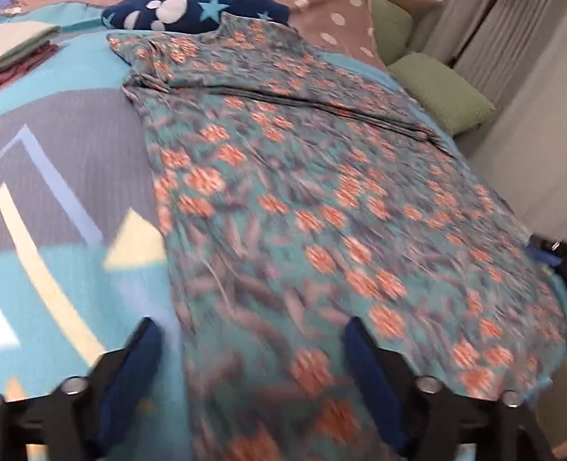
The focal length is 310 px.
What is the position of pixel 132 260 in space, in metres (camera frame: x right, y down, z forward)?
(-0.066, 0.013, 0.126)

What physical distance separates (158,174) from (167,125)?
47 mm

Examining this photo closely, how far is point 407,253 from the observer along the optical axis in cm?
19.6

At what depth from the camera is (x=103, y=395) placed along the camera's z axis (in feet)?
0.201

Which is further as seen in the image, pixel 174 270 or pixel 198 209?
pixel 198 209

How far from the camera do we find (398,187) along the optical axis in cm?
25.9

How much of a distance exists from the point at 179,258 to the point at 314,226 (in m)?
0.079

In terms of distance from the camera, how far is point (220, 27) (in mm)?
394

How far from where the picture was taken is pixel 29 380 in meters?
0.075

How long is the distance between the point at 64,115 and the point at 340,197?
207 millimetres

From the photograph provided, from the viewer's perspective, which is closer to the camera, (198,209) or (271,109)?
(198,209)

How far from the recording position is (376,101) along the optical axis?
1.330 feet

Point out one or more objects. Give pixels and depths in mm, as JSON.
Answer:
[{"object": "geometric-print bedspread", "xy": [2, 227], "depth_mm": 107}, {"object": "thin floral dress", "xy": [308, 176], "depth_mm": 209}]

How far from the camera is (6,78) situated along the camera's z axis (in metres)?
0.224

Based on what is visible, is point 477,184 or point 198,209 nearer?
point 198,209

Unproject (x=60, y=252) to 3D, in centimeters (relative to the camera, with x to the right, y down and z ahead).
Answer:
(-9.8, 0.9, 11.2)

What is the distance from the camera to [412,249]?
202 mm

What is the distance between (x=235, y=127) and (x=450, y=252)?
18.8 centimetres
